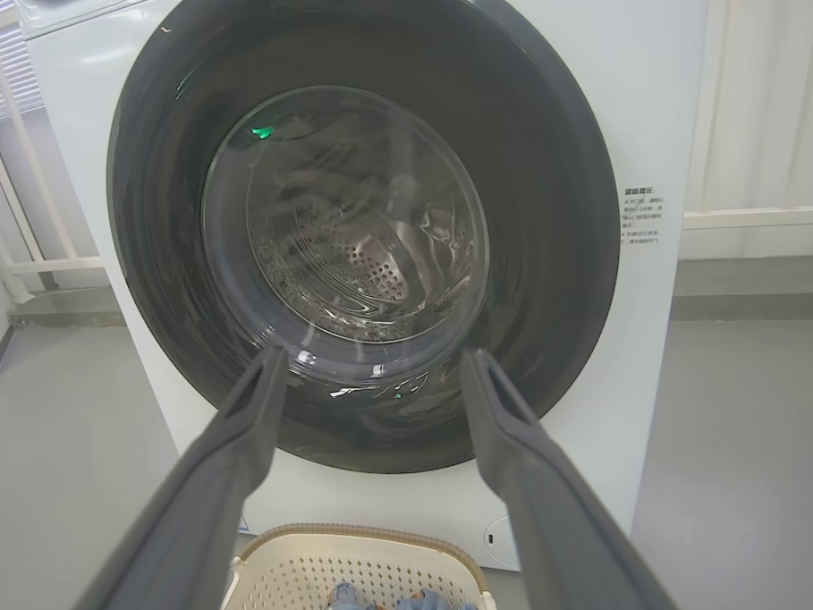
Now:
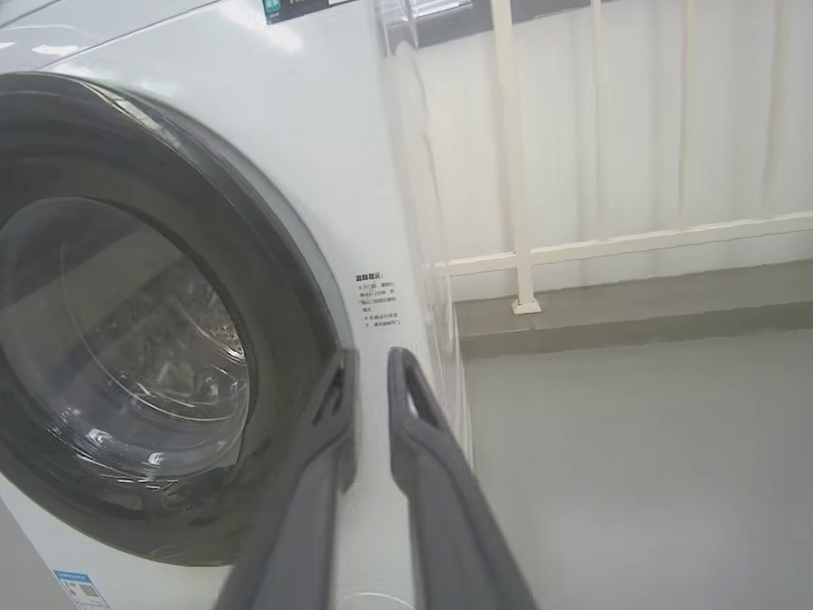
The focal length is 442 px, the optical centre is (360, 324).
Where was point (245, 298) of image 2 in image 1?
[520, 200]
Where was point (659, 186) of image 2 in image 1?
[768, 162]
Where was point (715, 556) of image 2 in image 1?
out of view
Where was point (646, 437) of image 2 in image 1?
[749, 405]
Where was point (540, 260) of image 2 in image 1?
hidden
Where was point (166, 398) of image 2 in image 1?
[349, 312]
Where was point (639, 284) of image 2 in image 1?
[727, 262]
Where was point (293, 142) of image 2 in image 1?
[598, 45]
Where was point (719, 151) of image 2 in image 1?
out of view
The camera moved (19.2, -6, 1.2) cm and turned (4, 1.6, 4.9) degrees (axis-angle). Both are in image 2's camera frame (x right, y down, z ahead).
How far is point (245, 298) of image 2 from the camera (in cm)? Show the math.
In image 1: (520, 200)
Lens distortion: small
Without the rotation = (520, 200) rotated by (-4, -1.6, -4.9) degrees = (494, 221)
Disparity in x = 494 - 245 = 249 px
Pixels from centre = 494 - 360 = 134 px
Depth = (focal length × move right - pixels from centre × move ahead) / disparity = (442 × 19.2 - 134 × 1.2) / 249 = (8486.4 - 160.8) / 249 = 8325.6 / 249 = 33.4 cm
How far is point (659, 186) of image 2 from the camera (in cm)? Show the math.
In image 1: (768, 162)
Lens distortion: too large to triangulate
Estimated depth ≈ 111.0 cm
